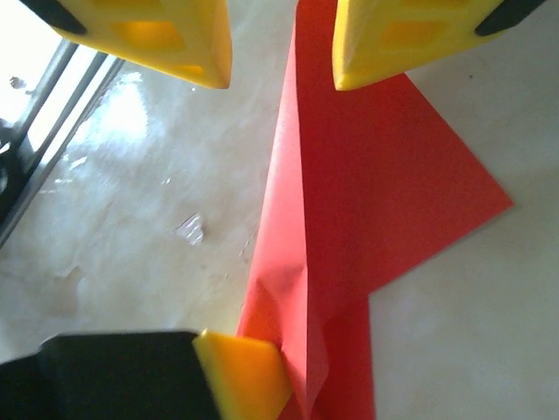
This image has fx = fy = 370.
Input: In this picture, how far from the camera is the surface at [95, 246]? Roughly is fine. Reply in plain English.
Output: Estimated at 20 cm.
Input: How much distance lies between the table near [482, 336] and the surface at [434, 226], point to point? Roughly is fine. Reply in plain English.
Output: About 3 cm apart.
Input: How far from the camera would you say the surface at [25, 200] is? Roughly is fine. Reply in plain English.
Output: The surface at [25, 200] sits about 25 cm away.
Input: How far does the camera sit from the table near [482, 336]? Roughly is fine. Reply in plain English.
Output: The table near [482, 336] sits about 9 cm away.
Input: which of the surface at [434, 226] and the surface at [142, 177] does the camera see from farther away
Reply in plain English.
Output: The surface at [142, 177], by depth.
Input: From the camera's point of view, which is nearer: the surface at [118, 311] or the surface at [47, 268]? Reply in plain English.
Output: The surface at [118, 311], I think.
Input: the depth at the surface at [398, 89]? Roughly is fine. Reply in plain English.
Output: Estimated at 11 cm.
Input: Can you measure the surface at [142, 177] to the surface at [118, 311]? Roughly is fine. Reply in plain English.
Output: Around 7 cm.
